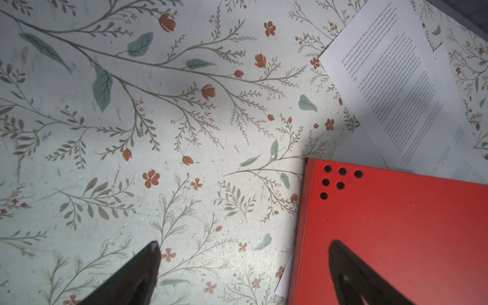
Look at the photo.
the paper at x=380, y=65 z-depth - 0.270 m.
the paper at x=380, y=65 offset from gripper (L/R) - Right: 0.219 m.
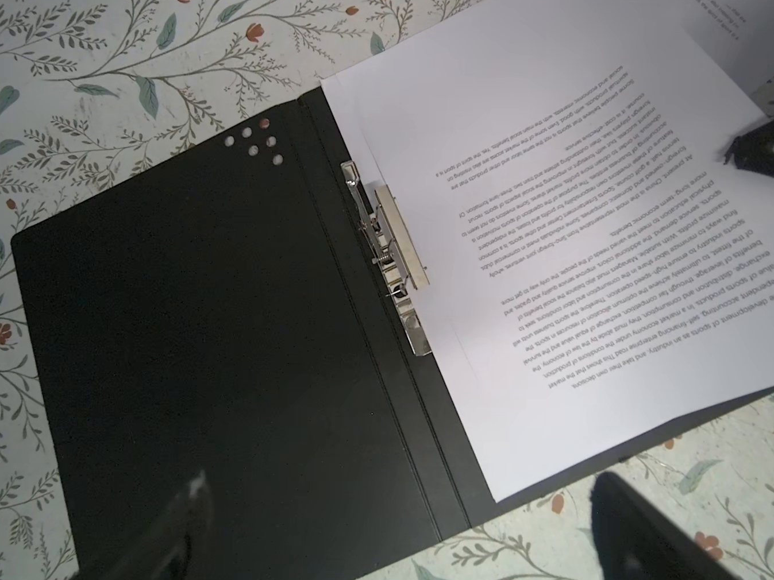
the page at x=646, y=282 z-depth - 0.254 m.
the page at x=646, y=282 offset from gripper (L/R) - Right: 0.165 m.
